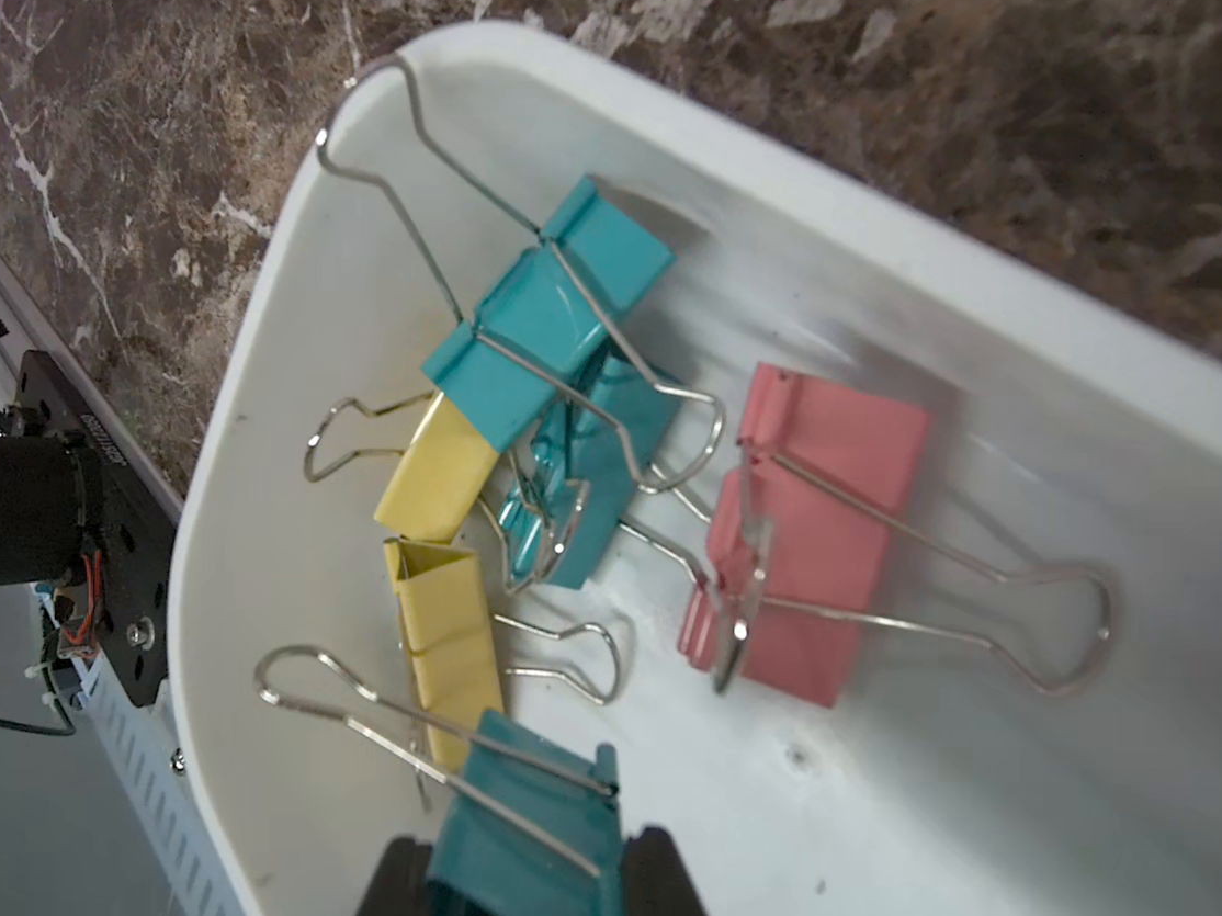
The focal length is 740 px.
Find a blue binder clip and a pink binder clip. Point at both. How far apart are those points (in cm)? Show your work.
Blue binder clip: at (512, 354), depth ≈ 14.9 cm
Pink binder clip: at (805, 519), depth ≈ 12.3 cm
Gap across the image ≈ 5.7 cm
Depth gap = 14.9 - 12.3 = 2.6 cm
Total distance = √(gap across the image² + depth gap²) = √(5.7² + 2.6²) = 6.3 cm
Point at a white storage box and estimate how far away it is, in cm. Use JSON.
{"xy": [1214, 884], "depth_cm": 10.5}
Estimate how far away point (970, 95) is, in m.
0.127
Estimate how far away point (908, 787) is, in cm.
13.0
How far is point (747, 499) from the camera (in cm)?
12.4
